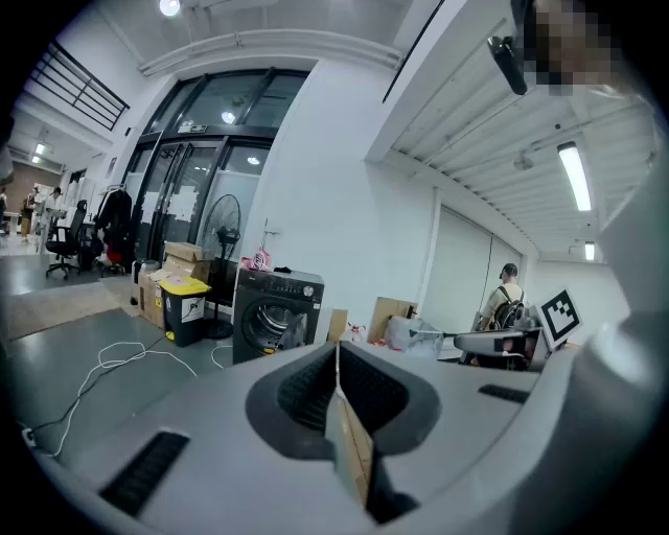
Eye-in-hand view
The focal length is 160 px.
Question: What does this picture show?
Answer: It is a fisheye view from a gripper camera of a white-walled indoor workspace with a dark front-loading appliance, a standing fan, cardboard boxes, a bin and a few people in the background.

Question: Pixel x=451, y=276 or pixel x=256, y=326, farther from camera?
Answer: pixel x=451, y=276

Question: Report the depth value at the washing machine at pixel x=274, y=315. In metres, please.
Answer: 1.52 meters

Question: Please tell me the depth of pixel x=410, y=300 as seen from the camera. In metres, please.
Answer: 2.01 meters

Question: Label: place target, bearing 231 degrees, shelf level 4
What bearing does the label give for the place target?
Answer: The label gives a bearing of 231 degrees.

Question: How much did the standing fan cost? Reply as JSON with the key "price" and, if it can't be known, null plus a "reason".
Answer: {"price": null, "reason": "The photo doesn't show what the fan cost."}

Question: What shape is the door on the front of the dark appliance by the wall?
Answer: The door is round.

